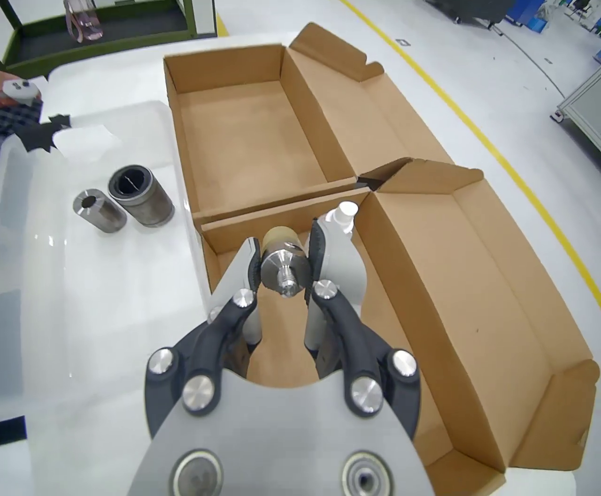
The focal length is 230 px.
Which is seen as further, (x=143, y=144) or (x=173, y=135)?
(x=143, y=144)

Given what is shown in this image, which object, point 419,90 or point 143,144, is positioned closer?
point 143,144

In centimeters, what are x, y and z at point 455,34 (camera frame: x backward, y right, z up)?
(-233.7, 189.9, 236.6)

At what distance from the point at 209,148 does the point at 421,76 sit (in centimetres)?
216.9

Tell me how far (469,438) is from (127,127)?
53.7cm

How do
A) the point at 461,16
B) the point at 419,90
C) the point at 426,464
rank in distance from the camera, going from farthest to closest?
the point at 461,16 → the point at 419,90 → the point at 426,464

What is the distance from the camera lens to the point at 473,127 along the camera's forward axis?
5.028 ft

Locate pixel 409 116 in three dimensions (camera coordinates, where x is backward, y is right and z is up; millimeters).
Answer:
(-458, 248, 257)

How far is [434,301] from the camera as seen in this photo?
23.3 centimetres

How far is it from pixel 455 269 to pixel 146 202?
39.3cm

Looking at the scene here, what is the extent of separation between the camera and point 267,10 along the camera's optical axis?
1.920 metres

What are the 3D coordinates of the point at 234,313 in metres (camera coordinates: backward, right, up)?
(-0.082, -0.021, -0.027)

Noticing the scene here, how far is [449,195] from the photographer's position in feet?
1.240

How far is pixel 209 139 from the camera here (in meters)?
0.377

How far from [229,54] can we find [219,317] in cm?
47.6

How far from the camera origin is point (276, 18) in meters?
1.868

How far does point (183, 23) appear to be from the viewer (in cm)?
86.2

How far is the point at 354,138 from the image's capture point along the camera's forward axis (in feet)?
1.088

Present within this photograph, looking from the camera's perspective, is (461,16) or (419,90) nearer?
(419,90)

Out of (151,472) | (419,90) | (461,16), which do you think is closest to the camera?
(151,472)

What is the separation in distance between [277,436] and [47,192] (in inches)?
17.27

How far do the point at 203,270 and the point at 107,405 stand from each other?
19.7 centimetres

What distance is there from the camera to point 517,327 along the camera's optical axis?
0.938 ft
